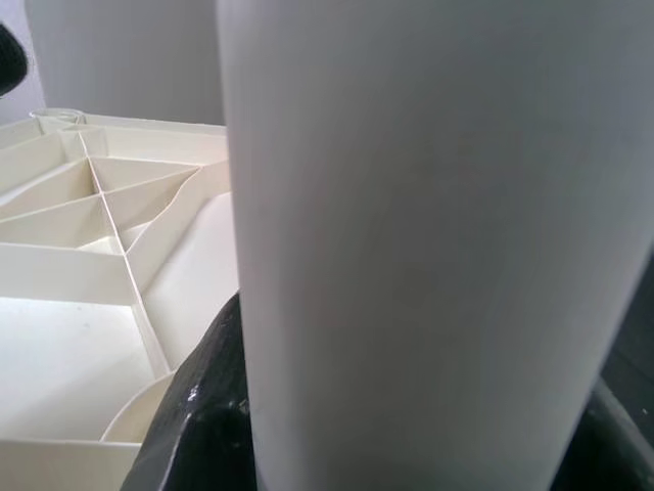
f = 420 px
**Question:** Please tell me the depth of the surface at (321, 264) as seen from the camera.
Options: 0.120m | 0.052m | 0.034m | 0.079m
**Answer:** 0.052m

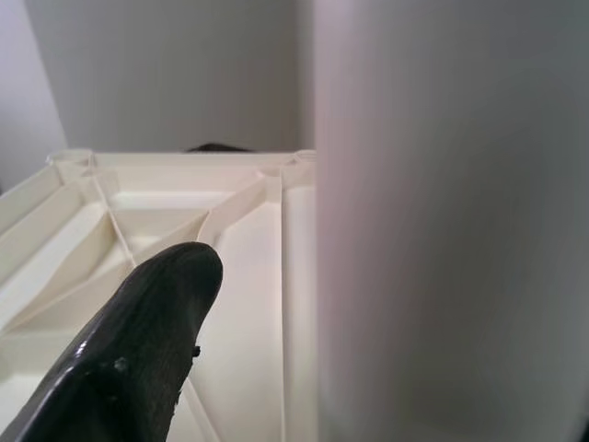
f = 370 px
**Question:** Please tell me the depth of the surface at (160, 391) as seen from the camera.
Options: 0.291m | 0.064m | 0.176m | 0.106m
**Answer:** 0.064m

